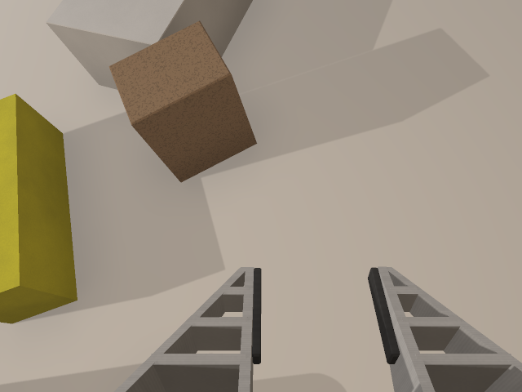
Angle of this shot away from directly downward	26 deg
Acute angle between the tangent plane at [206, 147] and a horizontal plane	90 deg
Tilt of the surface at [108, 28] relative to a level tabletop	0 deg
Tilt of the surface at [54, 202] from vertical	0 deg
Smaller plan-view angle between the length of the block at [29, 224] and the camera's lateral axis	73 deg
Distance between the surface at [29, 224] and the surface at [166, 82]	12.5 cm
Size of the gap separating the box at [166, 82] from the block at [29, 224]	8.1 cm
